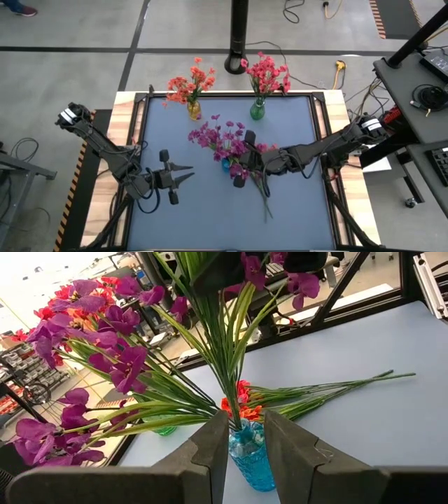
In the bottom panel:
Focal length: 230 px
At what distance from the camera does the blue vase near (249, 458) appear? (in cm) 29.1 centimeters
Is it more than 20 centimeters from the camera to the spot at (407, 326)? Yes
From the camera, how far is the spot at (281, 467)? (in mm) 83 millimeters
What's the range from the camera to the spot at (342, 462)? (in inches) 2.4 inches
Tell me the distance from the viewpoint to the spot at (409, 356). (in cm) 41.4 centimeters
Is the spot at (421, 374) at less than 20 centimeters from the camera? No
